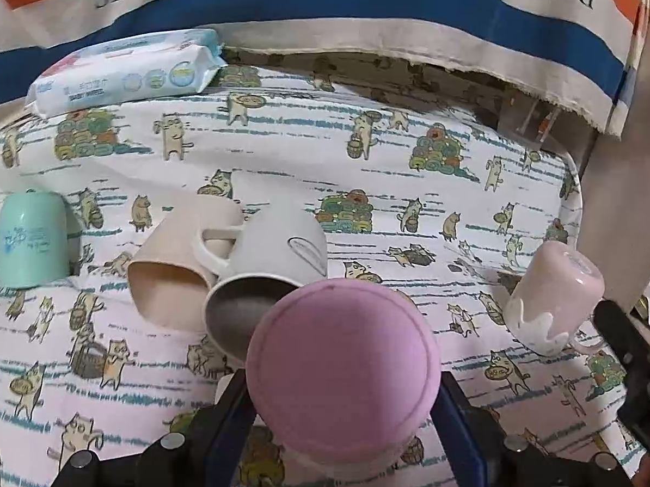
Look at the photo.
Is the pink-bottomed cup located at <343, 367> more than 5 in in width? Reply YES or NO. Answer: NO
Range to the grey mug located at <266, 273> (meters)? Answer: Close to 0.185 m.
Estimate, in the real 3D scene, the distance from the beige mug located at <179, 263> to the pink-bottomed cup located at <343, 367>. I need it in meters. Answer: Best guess: 0.149 m.
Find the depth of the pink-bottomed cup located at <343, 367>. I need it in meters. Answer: Somewhere near 0.098 m.
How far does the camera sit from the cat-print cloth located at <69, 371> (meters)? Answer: The depth is 0.177 m.
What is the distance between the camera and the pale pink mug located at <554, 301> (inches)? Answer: Looks like 10.3 in.
